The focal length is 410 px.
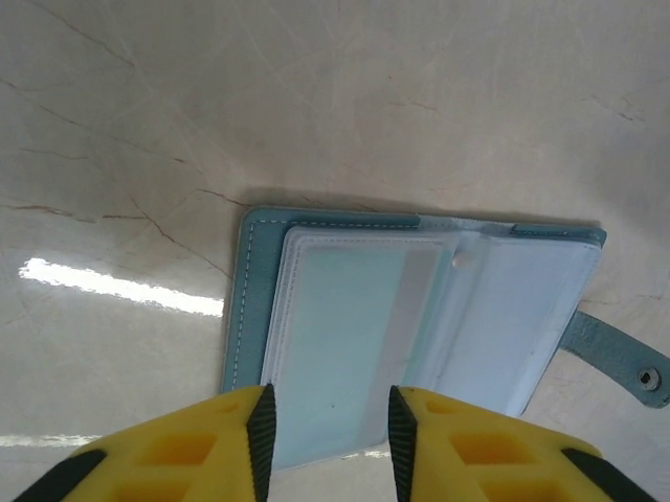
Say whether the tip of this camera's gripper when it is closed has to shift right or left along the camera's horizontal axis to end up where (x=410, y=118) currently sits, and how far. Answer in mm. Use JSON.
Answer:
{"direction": "right", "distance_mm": 24}

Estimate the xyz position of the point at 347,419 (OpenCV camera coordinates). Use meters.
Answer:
(0.007, 0.062, 0.152)

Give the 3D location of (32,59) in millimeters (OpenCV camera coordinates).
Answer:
(-61, -40, 84)

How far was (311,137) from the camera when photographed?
0.113 m

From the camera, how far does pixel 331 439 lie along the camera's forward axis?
154mm

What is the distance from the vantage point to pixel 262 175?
0.112 meters

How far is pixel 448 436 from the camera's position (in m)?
0.067

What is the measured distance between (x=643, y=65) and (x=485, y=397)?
0.144 metres

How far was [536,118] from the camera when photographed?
14.0 cm

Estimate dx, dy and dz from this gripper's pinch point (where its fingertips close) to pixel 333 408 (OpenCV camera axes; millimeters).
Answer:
(1, 21, 54)

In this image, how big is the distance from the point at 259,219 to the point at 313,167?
2.1 cm

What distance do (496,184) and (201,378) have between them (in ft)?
0.397

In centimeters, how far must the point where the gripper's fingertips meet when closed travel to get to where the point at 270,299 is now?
4.1

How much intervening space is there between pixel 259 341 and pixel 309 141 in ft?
0.205

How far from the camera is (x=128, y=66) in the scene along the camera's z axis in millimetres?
90

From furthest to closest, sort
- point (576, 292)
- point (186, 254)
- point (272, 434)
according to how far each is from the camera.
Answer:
point (576, 292) → point (186, 254) → point (272, 434)

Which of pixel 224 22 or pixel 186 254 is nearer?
pixel 224 22

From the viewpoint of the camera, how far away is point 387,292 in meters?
0.133

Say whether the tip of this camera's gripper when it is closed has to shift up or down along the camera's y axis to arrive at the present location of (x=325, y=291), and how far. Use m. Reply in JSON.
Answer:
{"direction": "up", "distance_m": 0.024}

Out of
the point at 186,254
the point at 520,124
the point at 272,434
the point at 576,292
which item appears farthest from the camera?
the point at 576,292

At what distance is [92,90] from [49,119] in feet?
0.037

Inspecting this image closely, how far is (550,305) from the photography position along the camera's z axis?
0.566 ft

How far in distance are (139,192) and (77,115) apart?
0.021 m

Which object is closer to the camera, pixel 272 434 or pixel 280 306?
pixel 272 434

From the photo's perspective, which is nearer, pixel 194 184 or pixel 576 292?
pixel 194 184

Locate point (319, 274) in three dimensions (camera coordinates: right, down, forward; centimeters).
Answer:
(-0.3, 0.6, 11.9)

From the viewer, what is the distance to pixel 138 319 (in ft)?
0.384
